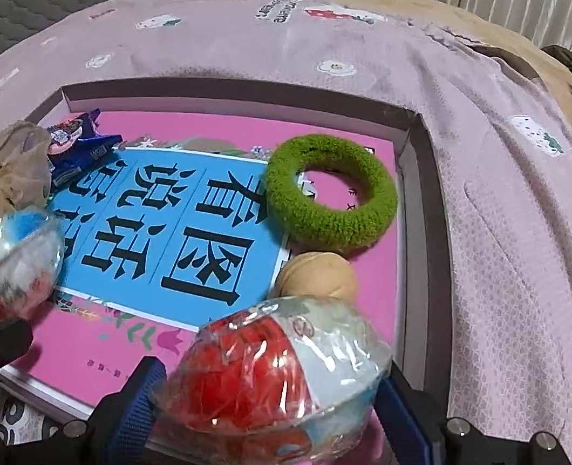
line length the bedsheet seen at (515, 220) to point (338, 430) (cm): 19
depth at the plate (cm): Plate not visible
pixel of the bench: Not visible
estimated depth of point (205, 418) (cm): 7
the beige knotted ball distance from lens (cm): 12
